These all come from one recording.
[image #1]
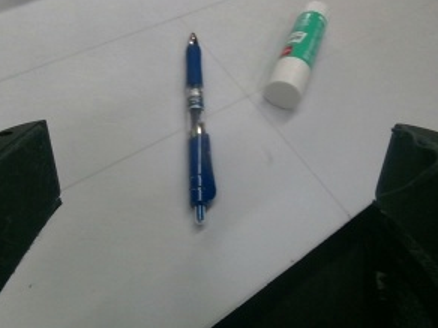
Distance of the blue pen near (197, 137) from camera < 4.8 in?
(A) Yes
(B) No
B
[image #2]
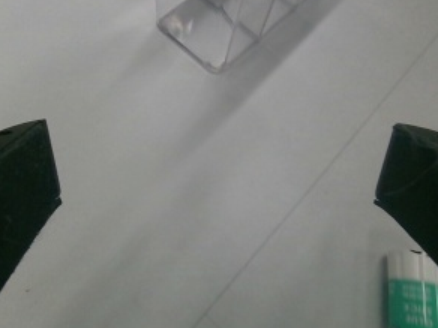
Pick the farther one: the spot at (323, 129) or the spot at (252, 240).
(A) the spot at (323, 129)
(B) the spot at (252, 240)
A
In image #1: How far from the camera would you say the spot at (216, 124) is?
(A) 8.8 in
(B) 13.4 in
A
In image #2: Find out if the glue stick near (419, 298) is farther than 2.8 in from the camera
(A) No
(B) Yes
B
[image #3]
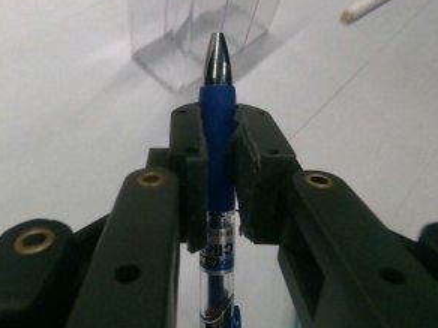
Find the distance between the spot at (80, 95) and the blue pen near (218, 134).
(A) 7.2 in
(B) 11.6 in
A
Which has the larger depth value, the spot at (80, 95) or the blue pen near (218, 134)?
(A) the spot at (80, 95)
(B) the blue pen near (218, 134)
A
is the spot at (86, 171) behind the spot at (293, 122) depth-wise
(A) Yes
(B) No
B
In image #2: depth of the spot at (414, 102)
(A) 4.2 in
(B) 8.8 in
B
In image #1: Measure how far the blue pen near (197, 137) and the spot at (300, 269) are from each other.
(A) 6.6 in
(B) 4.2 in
B
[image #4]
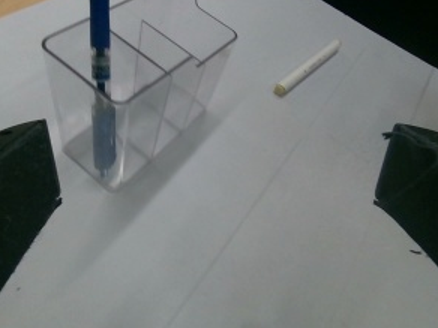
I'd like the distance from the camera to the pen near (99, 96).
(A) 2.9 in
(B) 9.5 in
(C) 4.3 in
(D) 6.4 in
D
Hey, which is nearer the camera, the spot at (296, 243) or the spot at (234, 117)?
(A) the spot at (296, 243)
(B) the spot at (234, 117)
A
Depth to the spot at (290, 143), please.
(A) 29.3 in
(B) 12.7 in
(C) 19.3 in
B
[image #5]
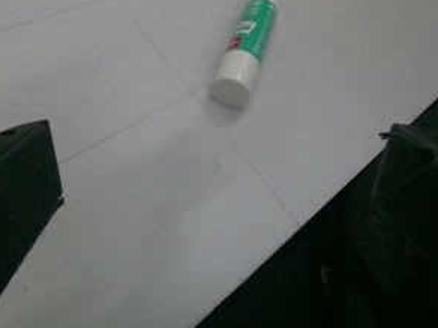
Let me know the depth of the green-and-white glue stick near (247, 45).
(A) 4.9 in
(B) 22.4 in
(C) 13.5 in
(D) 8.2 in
D
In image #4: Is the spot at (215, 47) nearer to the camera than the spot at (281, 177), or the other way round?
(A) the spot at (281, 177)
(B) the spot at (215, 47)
B
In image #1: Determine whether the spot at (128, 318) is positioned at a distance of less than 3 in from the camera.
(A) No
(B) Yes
A
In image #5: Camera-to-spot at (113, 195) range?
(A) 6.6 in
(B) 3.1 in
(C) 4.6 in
A
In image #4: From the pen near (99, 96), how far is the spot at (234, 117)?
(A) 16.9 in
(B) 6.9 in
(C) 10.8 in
B
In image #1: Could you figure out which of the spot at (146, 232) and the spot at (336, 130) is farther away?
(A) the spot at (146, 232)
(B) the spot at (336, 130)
B
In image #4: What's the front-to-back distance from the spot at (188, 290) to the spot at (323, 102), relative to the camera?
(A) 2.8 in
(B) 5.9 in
B
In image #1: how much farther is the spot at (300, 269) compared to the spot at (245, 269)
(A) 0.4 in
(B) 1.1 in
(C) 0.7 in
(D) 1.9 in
B
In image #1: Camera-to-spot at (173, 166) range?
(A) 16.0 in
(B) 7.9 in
B
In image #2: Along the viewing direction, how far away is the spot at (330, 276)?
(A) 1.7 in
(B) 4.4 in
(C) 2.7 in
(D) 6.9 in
D
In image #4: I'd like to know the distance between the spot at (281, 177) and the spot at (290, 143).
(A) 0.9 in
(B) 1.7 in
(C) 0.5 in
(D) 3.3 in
B
